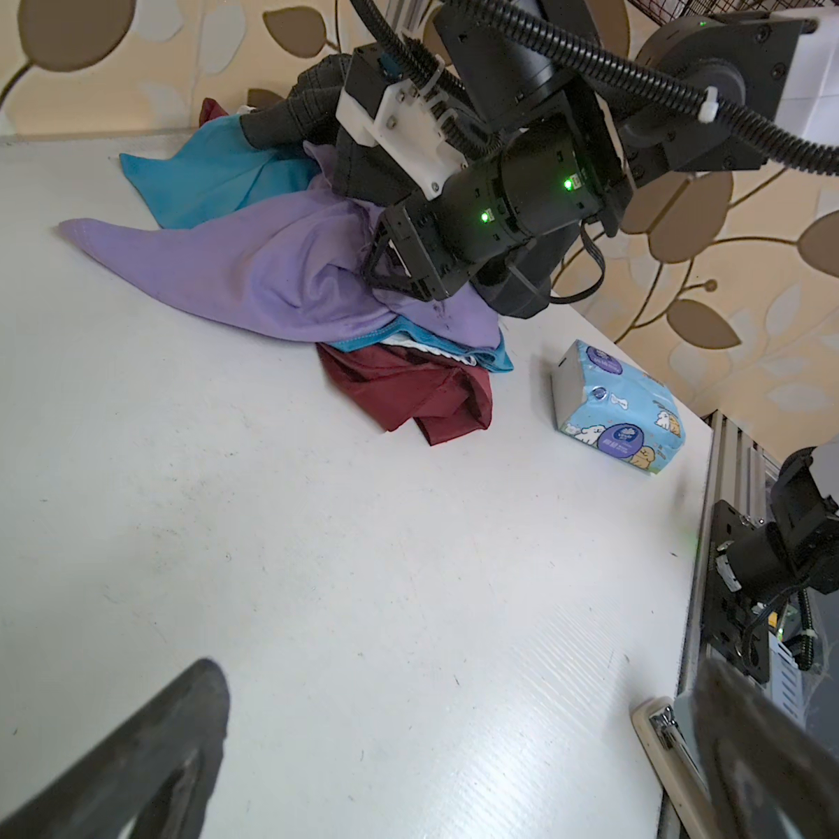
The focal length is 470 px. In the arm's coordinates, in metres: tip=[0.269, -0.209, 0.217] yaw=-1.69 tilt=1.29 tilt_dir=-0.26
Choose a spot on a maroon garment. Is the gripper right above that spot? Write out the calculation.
Maroon garment: pixel (400, 382)
Going straight down, the gripper lands at: (275, 827)
Offset right in the picture ≈ 0.027 m
Offset up in the picture ≈ 0.284 m
Picture right, in the arm's axes = (cos(yaw), sin(yaw)) = (cos(-1.69), sin(-1.69)) = (-0.119, -0.993)
Picture up, in the arm's axes = (-sin(yaw), cos(yaw)) = (0.993, -0.119)
Move = offset right × picture right + offset up × picture up = 0.027 × (-0.119, -0.993) + 0.284 × (0.993, -0.119) = (0.279, -0.061) m
Target = tip + move = (0.269, -0.209) + (0.279, -0.061) = (0.548, -0.270) m
Length of the move = √(0.279² + (-0.061)²) = 0.286 m
Lined up (within 0.02 m)? 0.286 ≥ 0.02, so no
